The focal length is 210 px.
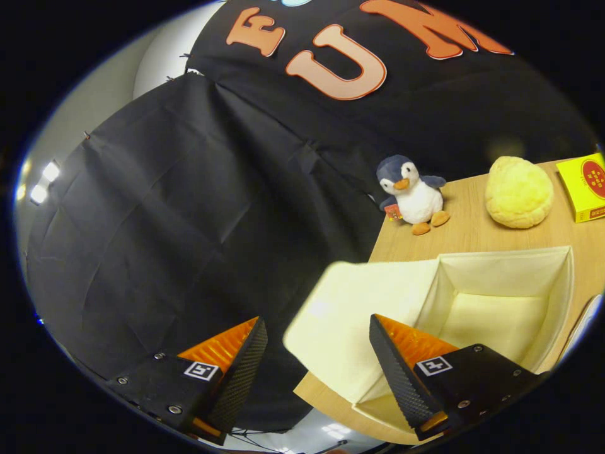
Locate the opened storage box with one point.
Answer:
(566, 277)

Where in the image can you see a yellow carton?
[588, 187]

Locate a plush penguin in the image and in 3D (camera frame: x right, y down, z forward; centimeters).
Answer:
(412, 195), at (27.0, -9.2, 45.6)

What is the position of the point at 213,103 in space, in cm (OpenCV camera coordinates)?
(-44.6, -69.9, 77.4)

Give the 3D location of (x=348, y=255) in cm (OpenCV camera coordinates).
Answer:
(23.2, 16.4, 100.9)

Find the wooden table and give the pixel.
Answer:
[472,233]

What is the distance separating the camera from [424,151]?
0.580 meters

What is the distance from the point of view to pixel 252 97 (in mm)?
760

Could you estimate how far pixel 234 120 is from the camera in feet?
2.690

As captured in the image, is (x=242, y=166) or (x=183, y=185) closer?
(x=183, y=185)

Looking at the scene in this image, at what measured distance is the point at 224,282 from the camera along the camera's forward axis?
2.418 feet

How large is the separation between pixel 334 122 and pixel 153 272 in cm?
96.0

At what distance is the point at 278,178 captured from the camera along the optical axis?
89.9 cm

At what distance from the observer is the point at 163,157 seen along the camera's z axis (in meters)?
0.709

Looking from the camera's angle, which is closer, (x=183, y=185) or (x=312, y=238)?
(x=183, y=185)

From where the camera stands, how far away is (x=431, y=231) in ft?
1.568

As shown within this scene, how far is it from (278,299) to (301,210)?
0.460 metres

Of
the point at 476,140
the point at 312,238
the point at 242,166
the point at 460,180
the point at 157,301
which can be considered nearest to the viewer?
the point at 476,140

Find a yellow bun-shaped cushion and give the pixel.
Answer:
(518, 191)

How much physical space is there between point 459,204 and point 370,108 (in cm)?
44.9

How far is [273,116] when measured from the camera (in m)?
0.832

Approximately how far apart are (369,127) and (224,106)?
0.696 meters
